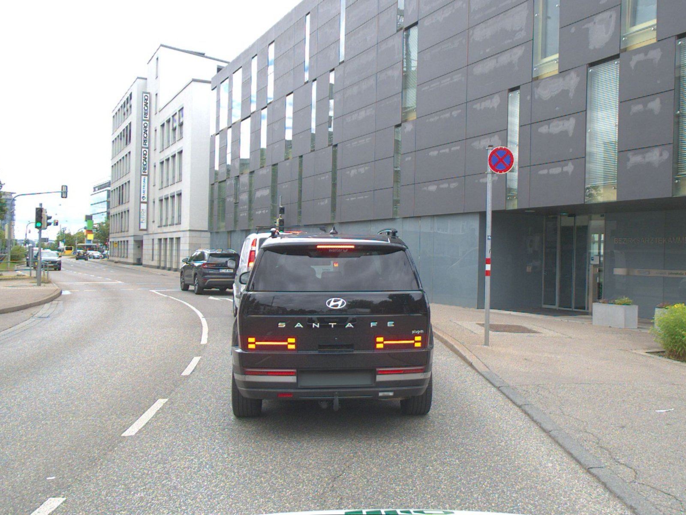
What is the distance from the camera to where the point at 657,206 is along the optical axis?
59.0ft

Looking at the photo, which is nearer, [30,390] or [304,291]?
[304,291]

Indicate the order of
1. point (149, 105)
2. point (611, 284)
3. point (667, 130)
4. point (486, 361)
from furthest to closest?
point (149, 105)
point (611, 284)
point (667, 130)
point (486, 361)

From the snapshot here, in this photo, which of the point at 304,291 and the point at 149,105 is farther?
the point at 149,105

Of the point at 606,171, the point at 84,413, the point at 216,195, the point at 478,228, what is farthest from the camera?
the point at 216,195

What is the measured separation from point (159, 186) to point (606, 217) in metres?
54.2

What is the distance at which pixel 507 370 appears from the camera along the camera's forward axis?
891cm

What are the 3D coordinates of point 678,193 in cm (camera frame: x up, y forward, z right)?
(127, 1417, 697)

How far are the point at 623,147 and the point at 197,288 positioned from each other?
16.4 m

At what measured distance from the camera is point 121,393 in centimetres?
787

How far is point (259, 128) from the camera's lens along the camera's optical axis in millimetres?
39397

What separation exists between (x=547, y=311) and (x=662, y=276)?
128 inches

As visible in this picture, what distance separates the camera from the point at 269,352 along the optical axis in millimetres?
5704

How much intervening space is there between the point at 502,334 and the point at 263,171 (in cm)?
2777

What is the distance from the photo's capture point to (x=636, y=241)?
18752 millimetres

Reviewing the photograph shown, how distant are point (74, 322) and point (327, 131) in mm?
16701

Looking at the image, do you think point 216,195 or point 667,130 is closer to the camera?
point 667,130

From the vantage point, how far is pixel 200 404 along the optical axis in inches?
285

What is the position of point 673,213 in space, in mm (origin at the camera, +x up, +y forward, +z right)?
(1085, 17788, 8606)

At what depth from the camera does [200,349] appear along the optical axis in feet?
36.9

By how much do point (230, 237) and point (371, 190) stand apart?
2049 cm

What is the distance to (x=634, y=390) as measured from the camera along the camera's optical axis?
776cm

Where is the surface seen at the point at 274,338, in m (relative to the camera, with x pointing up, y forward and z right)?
(-0.64, 5.73, -0.56)
